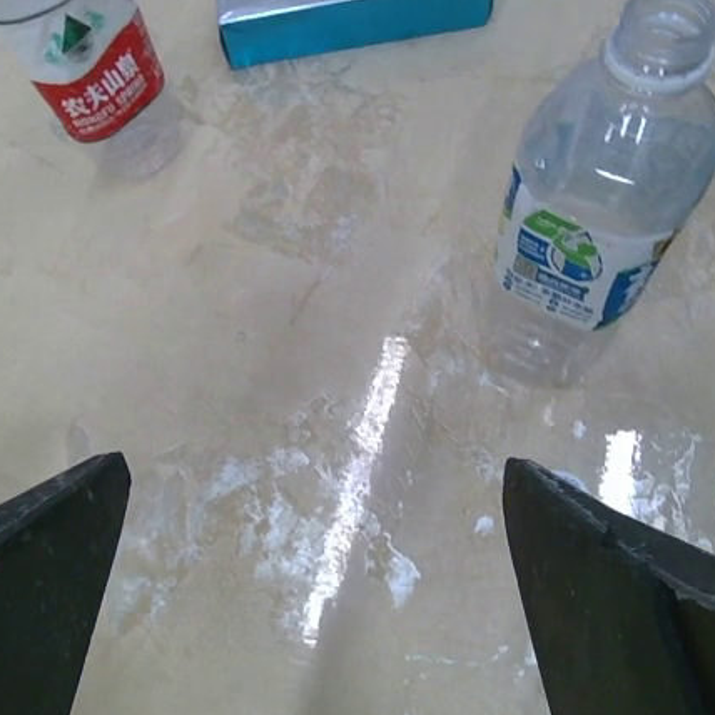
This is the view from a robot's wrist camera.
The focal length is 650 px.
Operator: How far off is the bottle located at [622, 151] from whoever took this picture in centimeters? Round it. Digits only.
Robot: 21
Operator: is the bottle located at [622, 151] thinner than 2.7 cm across
Return a boolean.
Robot: false
